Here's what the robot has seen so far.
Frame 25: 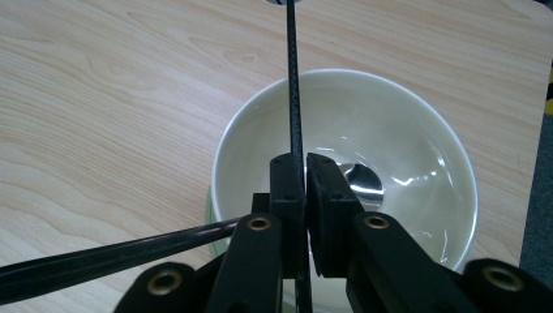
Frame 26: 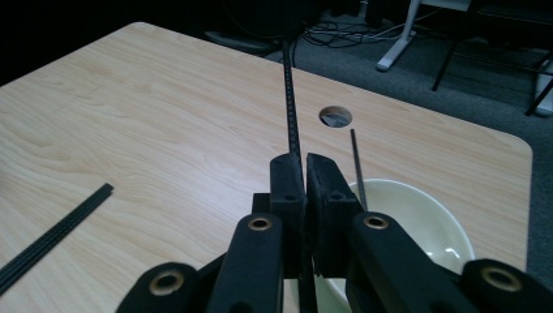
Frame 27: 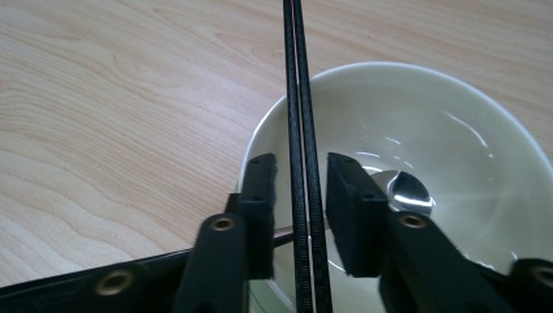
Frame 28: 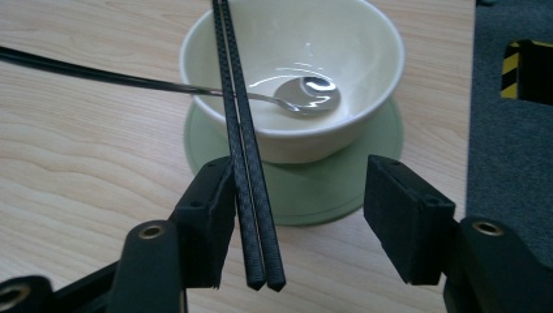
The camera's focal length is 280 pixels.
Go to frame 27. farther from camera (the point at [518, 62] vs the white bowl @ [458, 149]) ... the point at [518, 62]
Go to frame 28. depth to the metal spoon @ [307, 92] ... 0.197 metres
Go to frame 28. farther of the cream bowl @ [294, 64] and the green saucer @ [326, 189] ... the cream bowl
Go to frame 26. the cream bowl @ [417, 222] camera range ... 0.261 metres
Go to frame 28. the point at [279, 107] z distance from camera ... 0.200 metres
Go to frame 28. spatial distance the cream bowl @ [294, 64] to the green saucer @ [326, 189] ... 0.098 metres
